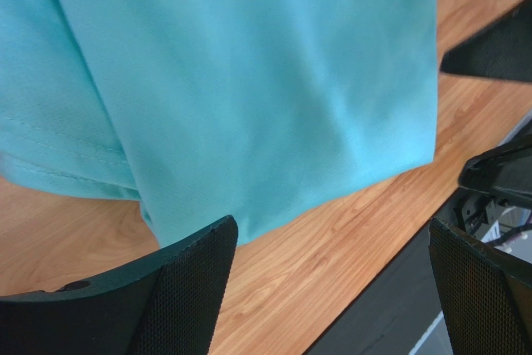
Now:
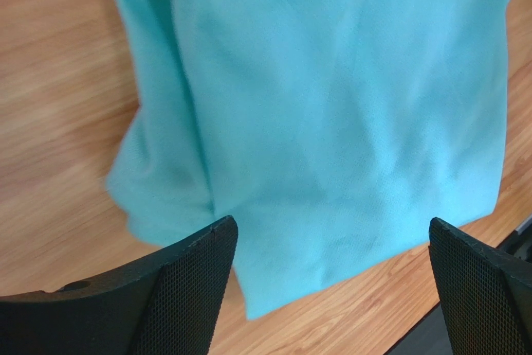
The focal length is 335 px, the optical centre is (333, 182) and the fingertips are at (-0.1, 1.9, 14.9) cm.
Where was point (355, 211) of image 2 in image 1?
[276, 150]
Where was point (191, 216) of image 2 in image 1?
[80, 152]
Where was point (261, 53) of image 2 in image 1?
out of view
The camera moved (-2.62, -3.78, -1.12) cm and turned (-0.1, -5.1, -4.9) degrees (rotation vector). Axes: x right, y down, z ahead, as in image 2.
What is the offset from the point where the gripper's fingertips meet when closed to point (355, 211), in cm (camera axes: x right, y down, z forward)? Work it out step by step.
Same point in image 1: (276, 150)
Lens distortion: small
Without the rotation = (276, 150) rotated by (0.1, 5.1, 4.9) degrees = (309, 146)
Shift in y = 146 − 211 = -65 px
Pixels from centre = 146 − 182 = -36 px
Depth = (focal length × move down − pixels from centre × move ahead) ÷ shift = (335 × (-3.78) − (-36) × (-1.12)) ÷ (-65) = (-1266.3 − 40.32) ÷ (-65) = -1306.62 ÷ (-65) = 20.1 cm
Right of the camera = (x − centre x) × depth ÷ focal length = (355 − 333) × 20.1 ÷ 335 = 1.3 cm
Down from the camera = (y − centre y) × depth ÷ focal length = (211 − 182) × 20.1 ÷ 335 = 1.7 cm
From the fingertips = (right, down, depth) − fingertips = (1.3, 1.7, 20.1) − (-0.1, 1.9, 14.9) = (1.4, -0.2, 5.2) cm
Is that point where the fingertips would close? no
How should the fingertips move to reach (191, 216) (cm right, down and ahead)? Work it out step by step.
Same point in image 1: (80, 152)
Lens distortion: small
Without the rotation = (80, 152) rotated by (0.1, 5.1, 4.9) degrees = (127, 134)
Shift in y = 134 − 216 = -82 px
Pixels from centre = 134 − 182 = -48 px
Depth = (focal length × move down − pixels from centre × move ahead) ÷ shift = (335 × (-3.78) − (-48) × (-1.12)) ÷ (-82) = (-1266.3 − 53.76) ÷ (-82) = -1320.06 ÷ (-82) = 16.1 cm
Right of the camera = (x − centre x) × depth ÷ focal length = (191 − 333) × 16.1 ÷ 335 = -6.8 cm
Down from the camera = (y − centre y) × depth ÷ focal length = (216 − 182) × 16.1 ÷ 335 = 1.6 cm
From the fingertips = (right, down, depth) − fingertips = (-6.8, 1.6, 16.1) − (-0.1, 1.9, 14.9) = (-6.7, -0.3, 1.2) cm
Is that point where the fingertips would close? no
